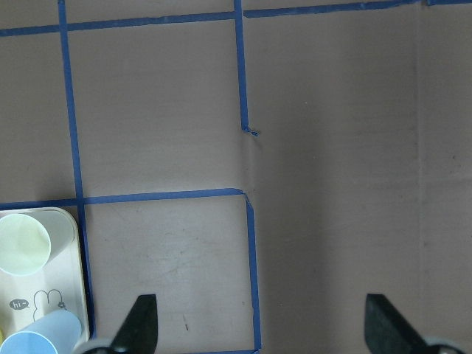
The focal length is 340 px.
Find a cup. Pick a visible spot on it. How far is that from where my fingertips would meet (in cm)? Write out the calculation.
Where the fingertips would meet: at (264, 301), depth ≈ 16.0 cm
Cup: at (33, 236), depth ≈ 48.7 cm
Forward = object depth - fingertip depth = 48.7 - 16.0 = 32.7 cm
Right of the fingertips ≈ -30.4 cm
Down from the fingertips ≈ 2.5 cm
Distance = √(forward² + right² + down²) = √(32.7² + (-30.4)² + 2.5²) = 44.7 cm
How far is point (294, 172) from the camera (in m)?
0.477
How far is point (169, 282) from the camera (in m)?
0.491
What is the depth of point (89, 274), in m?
0.493
